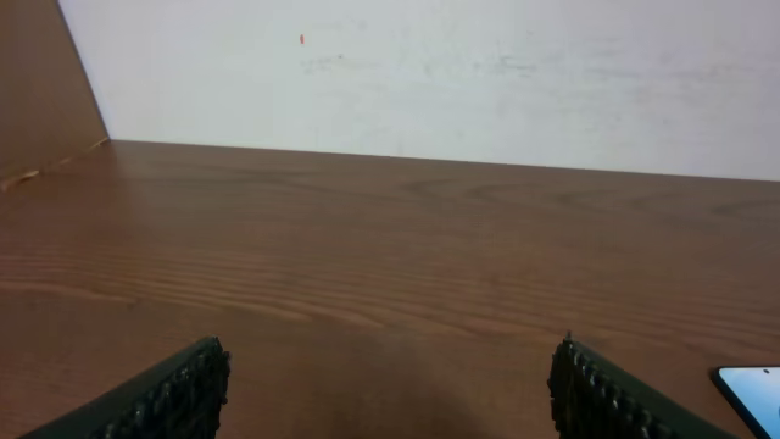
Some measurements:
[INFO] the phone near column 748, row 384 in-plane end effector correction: Right by 0.248 m; down by 0.151 m
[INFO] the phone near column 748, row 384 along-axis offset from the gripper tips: 0.125 m
